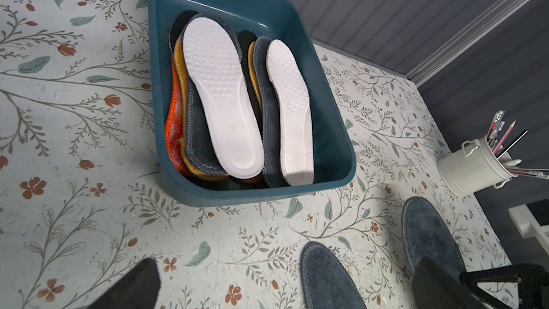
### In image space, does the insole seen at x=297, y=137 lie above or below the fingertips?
Above

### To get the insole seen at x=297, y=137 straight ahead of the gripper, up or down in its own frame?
Down

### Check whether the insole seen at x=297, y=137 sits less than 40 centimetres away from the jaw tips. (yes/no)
Yes

